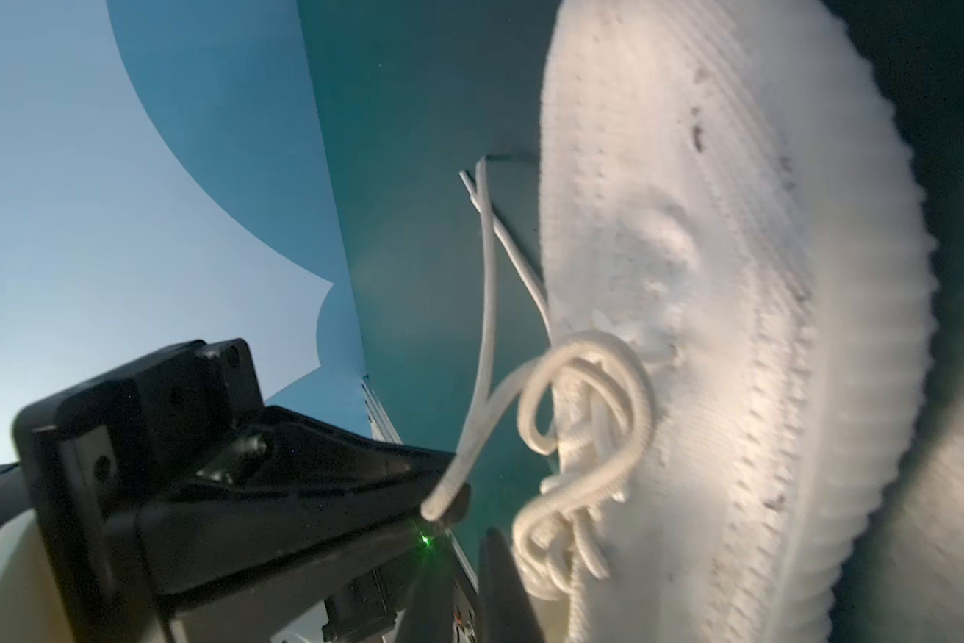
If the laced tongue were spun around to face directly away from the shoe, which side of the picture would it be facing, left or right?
Left

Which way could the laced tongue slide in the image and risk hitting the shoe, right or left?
Right

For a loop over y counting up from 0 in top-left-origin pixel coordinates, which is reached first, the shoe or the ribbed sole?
The ribbed sole

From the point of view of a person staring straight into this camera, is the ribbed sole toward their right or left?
Left

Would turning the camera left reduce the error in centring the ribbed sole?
No

